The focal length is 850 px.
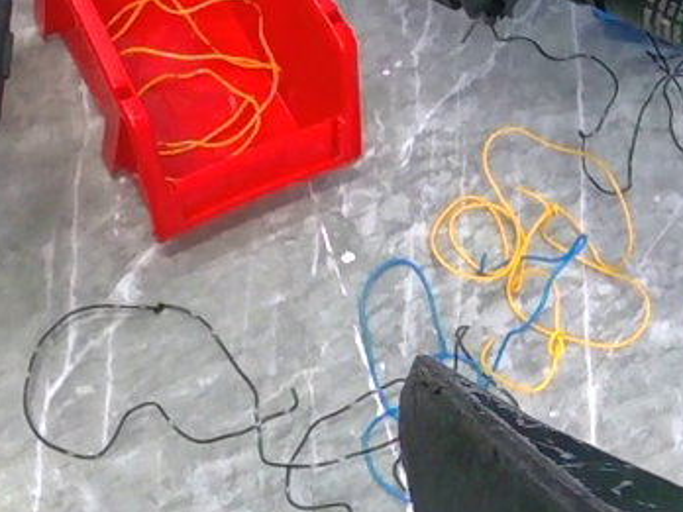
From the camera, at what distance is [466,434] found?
117mm

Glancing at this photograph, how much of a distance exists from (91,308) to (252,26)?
18.8 centimetres

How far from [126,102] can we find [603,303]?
0.963 ft

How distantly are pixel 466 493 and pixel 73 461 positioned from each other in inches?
12.22

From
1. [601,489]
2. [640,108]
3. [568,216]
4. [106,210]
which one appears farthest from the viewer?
[640,108]

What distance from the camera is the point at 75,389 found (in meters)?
0.396

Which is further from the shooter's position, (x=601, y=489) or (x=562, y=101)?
(x=562, y=101)

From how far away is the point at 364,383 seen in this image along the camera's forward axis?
1.461ft

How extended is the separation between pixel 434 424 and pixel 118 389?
0.301 m

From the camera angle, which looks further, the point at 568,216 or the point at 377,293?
the point at 568,216

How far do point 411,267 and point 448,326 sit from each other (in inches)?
1.47

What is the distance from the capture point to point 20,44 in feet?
1.463

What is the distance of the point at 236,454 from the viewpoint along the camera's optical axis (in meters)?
0.411

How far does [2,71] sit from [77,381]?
0.171m

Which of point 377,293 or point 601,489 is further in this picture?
point 377,293

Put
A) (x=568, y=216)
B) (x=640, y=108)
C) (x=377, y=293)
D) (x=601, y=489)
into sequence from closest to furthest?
(x=601, y=489), (x=377, y=293), (x=568, y=216), (x=640, y=108)

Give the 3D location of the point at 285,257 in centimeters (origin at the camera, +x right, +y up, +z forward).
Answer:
(-3.1, -0.1, 45.5)

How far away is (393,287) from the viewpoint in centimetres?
46.9

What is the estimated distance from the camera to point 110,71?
37.2 centimetres

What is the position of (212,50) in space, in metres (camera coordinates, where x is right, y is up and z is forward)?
(-0.073, 0.116, 0.474)

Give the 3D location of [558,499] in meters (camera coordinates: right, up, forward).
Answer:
(0.021, -0.025, 0.090)

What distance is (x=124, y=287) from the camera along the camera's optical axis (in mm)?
420

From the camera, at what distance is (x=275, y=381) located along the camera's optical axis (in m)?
0.430
